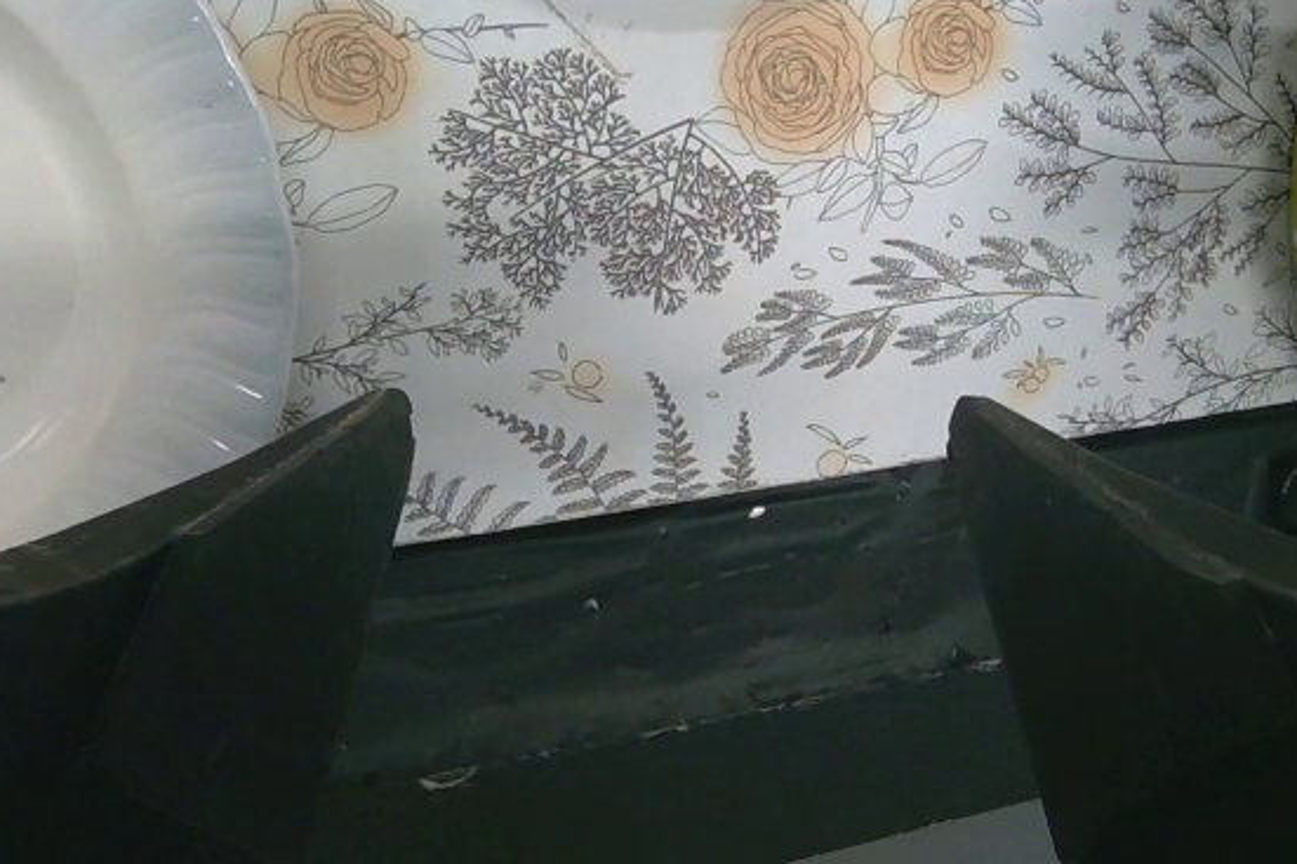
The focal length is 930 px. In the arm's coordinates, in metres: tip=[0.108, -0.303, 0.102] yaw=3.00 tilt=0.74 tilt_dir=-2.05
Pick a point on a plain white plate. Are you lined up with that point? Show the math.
Plain white plate: pixel (123, 238)
Spot straight below the gripper: (582, 319)
Gap right in the picture: about -0.095 m
Gap up in the picture: about 0.025 m
Picture right, in the arm's axes = (cos(yaw), sin(yaw)) = (cos(3.00), sin(3.00)) = (-0.990, 0.141)
Picture up, in the arm's axes = (-sin(yaw), cos(yaw)) = (-0.141, -0.990)
Move = gap right * picture right + gap up * picture up = -0.095 * (-0.990, 0.141) + 0.025 * (-0.141, -0.990) = (0.091, -0.038) m
Goal = tip + move = (0.108, -0.303) + (0.091, -0.038) = (0.199, -0.341) m
Distance to move = sqrt(0.091^2 + (-0.038)^2) = 0.099 m
Lined up (within 0.02 m)? 0.099 >= 0.02, so no
